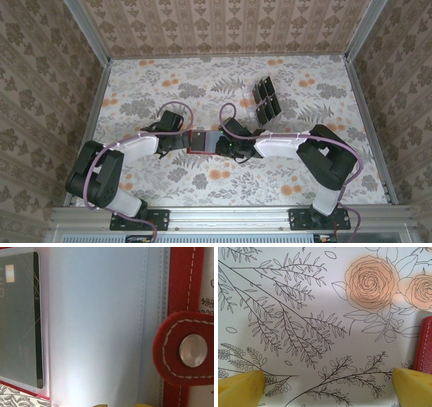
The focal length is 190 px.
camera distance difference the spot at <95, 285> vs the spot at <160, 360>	4.8 centimetres
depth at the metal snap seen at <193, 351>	5.3 centimetres
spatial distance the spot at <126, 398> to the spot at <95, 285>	6.1 centimetres
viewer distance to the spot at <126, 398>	9.8 centimetres
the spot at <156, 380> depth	8.9 centimetres
